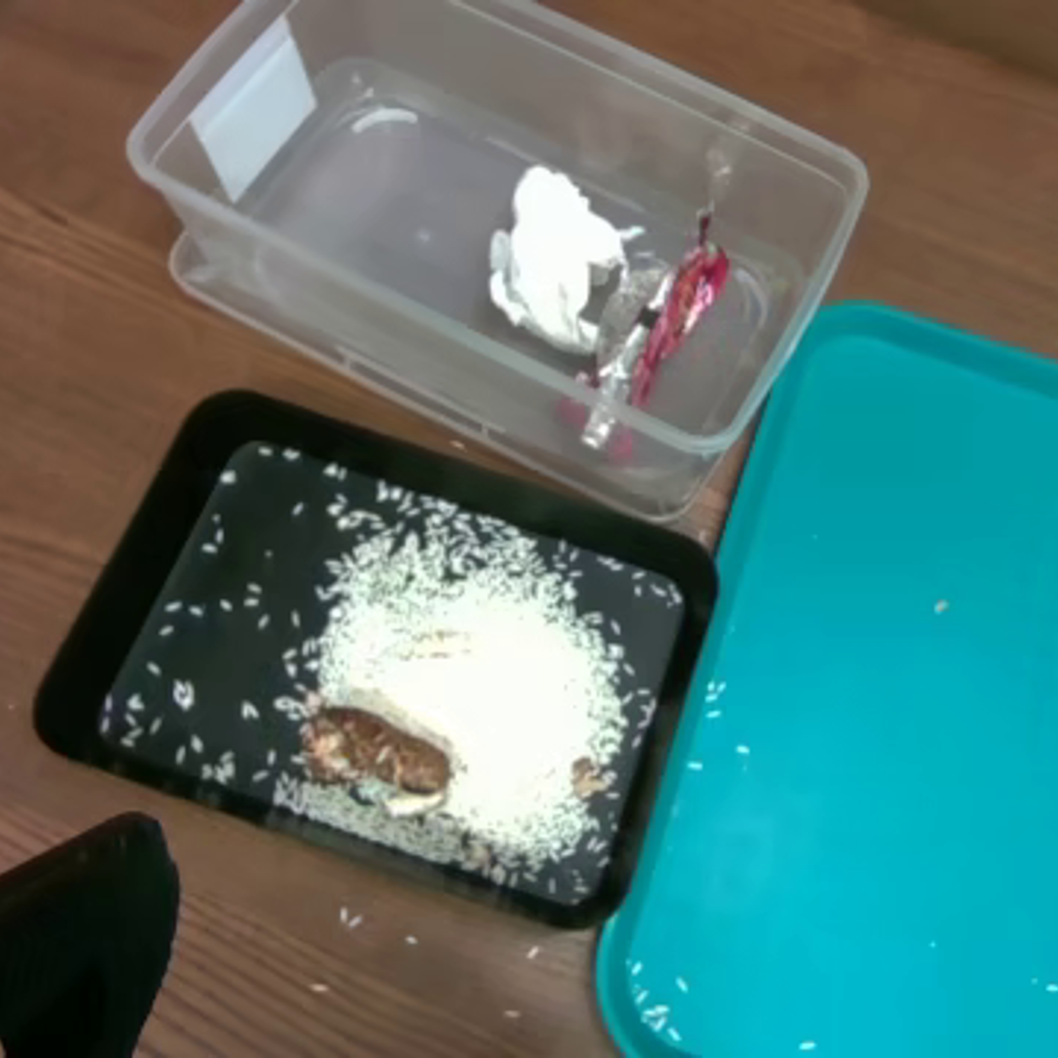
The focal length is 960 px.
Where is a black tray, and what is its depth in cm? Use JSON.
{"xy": [216, 650], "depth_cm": 45.0}
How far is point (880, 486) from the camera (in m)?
0.516
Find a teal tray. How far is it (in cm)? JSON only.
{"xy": [1000, 665], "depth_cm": 48.8}
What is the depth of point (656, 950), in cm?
42.6
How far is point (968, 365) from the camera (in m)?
0.544
